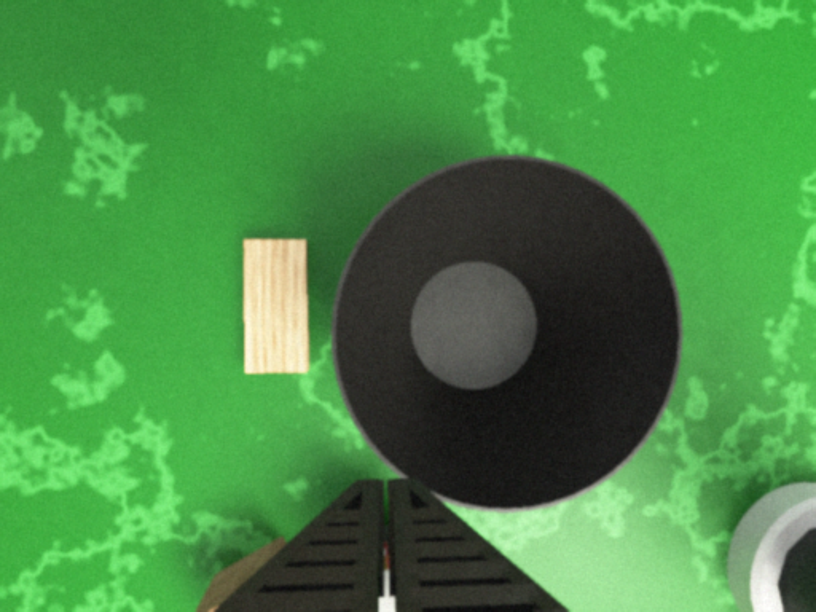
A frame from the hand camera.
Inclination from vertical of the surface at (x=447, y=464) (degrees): 25
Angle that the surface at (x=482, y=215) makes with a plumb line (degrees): 28
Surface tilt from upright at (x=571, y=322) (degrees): 29
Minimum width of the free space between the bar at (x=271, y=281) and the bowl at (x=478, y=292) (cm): 4.1
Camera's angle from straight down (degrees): 5
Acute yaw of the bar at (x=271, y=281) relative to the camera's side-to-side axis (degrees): 90
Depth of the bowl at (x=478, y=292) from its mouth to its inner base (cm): 6.7
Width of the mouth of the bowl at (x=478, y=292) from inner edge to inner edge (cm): 13.3
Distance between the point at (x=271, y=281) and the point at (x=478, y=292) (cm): 10.4
